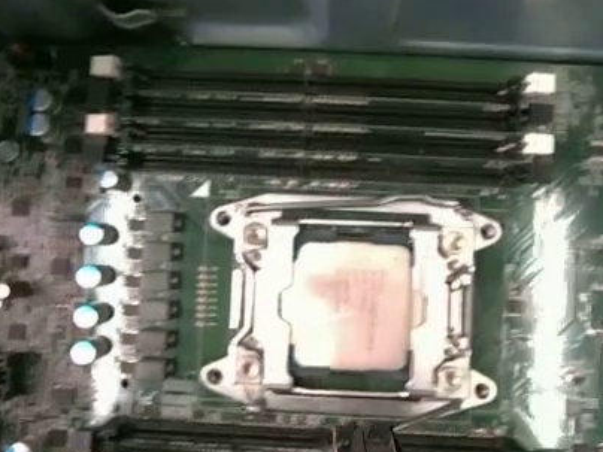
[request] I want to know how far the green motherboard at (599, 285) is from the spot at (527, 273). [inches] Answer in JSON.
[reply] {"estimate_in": 1.0}
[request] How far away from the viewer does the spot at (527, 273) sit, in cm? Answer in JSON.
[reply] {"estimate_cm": 20.7}
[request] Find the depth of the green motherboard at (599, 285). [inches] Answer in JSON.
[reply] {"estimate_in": 8.1}
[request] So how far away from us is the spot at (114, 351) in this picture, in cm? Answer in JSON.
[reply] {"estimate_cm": 21.4}
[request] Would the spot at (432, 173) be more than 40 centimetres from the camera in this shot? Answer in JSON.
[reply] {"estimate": false}
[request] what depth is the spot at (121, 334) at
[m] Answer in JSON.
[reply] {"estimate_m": 0.213}
